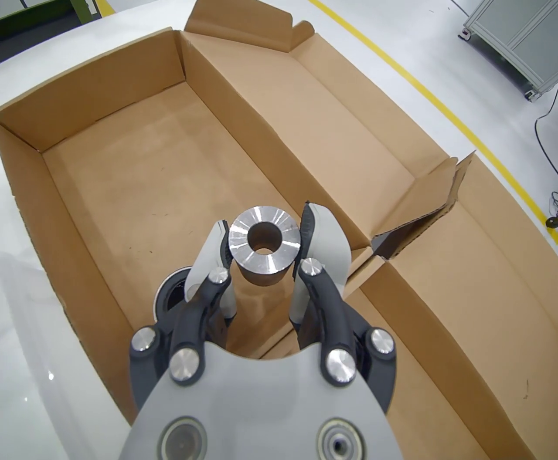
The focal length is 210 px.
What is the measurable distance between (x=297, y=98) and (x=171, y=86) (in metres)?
0.17

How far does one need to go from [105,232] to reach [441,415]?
39.9 centimetres

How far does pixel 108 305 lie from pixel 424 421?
32.8 centimetres

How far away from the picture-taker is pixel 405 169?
0.972ft

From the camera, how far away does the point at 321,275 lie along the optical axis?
0.09 metres

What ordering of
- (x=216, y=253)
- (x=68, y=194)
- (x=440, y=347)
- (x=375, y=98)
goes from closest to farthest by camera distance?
(x=216, y=253) < (x=440, y=347) < (x=68, y=194) < (x=375, y=98)

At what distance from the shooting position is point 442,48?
1.48 metres

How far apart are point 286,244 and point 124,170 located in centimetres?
22.5

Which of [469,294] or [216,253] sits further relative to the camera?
[469,294]

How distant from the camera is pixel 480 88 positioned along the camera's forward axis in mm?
1379

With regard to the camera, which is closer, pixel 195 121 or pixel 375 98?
pixel 195 121

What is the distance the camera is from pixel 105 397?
0.17 metres

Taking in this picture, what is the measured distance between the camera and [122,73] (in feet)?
0.74

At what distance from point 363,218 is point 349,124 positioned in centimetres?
17.8

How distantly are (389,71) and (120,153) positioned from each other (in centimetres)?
166.4

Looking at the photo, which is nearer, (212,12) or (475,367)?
(475,367)

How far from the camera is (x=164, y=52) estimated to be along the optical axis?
0.775 feet

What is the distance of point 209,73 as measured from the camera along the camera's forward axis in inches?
8.84

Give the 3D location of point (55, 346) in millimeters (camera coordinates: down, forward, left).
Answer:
(116, 178, 199)

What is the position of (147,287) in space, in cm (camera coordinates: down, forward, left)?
(6.4, 20.2, 12.0)

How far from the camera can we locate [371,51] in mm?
1319

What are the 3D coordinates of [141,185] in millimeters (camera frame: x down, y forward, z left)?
(-40, 232, 145)

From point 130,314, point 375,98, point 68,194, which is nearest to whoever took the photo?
point 130,314
